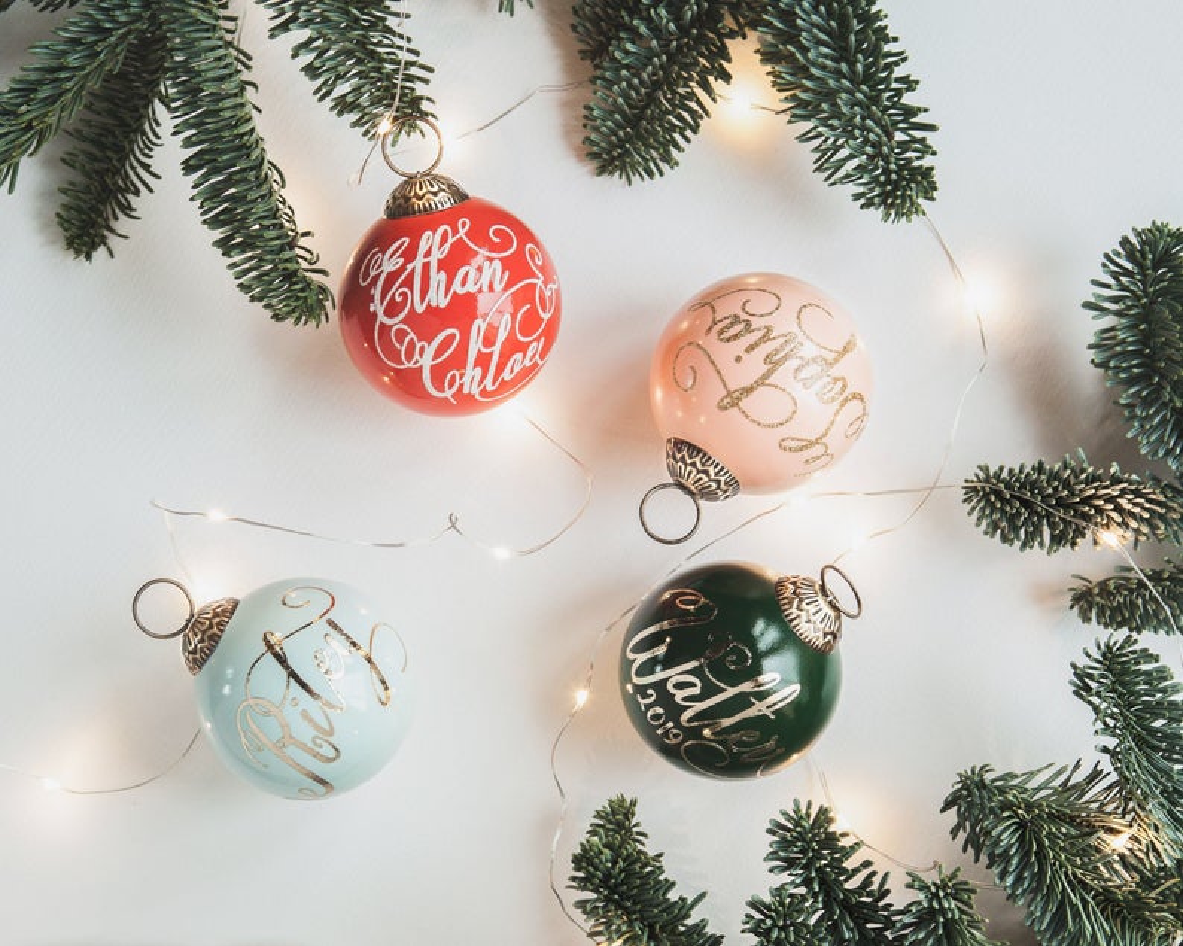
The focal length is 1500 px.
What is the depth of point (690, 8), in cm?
51.7
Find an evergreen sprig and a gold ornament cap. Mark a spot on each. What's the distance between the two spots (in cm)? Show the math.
Evergreen sprig: at (113, 145), depth ≈ 54.2 cm
Gold ornament cap: at (192, 624), depth ≈ 52.5 cm
Gap across the image ≈ 17.5 cm
Depth gap = 54.2 - 52.5 = 1.7 cm
Straight-line distance = sqrt(gap across the image^2 + depth gap^2) = sqrt(17.5^2 + 1.7^2) = 17.6 cm
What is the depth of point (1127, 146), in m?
0.561
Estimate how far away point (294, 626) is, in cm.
50.7
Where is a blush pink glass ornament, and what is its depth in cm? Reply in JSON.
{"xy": [754, 389], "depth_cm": 50.5}
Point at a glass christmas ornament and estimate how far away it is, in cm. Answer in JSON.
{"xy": [447, 297], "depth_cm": 49.9}
